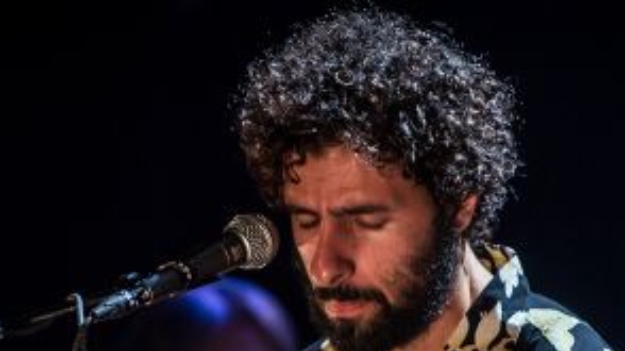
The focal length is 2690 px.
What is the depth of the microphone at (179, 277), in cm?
472.3
